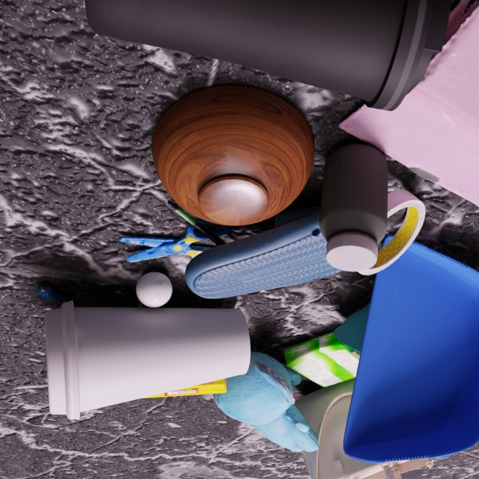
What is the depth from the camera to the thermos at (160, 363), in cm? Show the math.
Opposite edges: (46, 362), (251, 351)
True size parallel to the image plane ≈ 23.9 cm
Apparent size = √((251 - 46)² + (362 - 351)²) = 205 px
Focal length ≈ 610 px
Depth = focal length · true size / apparent size = 610 · 23.9 / 205 = 71.1 cm
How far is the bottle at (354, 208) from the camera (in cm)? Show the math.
Opposite edges: (354, 143), (354, 272)
True size parallel to the image plane ≈ 11.4 cm
Apparent size = 272 - 143 = 129 px
Depth = focal length · true size / apparent size = 610 · 11.4 / 129 = 53.9 cm
